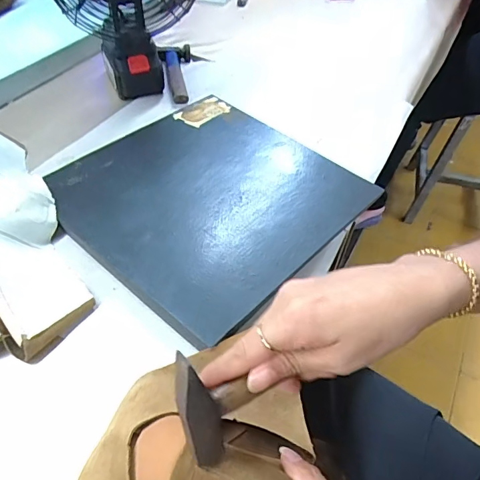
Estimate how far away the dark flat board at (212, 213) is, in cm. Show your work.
Opposite edges: (284, 134), (129, 290)
Actual size ≈ 26.4 cm
Apparent size = √((284 − 129)² + (290 − 134)²) = 220 px
Focal length ≈ 430 px
Distance = focal length × actual size ÷ apparent size = 430 × 26.4 ÷ 220 = 51.6 cm
